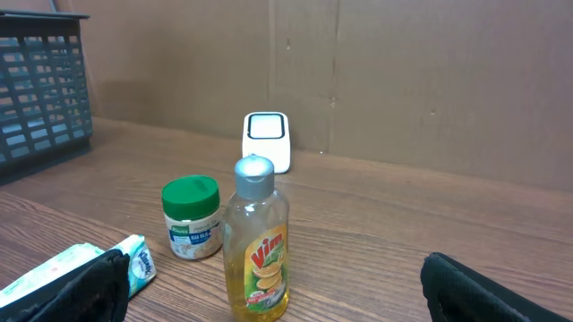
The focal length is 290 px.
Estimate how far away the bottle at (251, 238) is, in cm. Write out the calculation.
Physical size ≈ 5.4 cm
Edge pixels: (223, 238), (286, 238)
Size in the image = 286 - 223 = 63 px
Depth = focal length * physical size / size in the image = 290 * 5.4 / 63 = 24.9 cm
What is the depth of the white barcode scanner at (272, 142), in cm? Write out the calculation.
Physical size ≈ 8.8 cm
Edge pixels: (243, 142), (289, 142)
Size in the image = 289 - 243 = 46 px
Depth = focal length * physical size / size in the image = 290 * 8.8 / 46 = 55.5 cm
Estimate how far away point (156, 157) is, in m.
0.632
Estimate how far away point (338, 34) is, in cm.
55.4
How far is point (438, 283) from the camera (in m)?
0.085
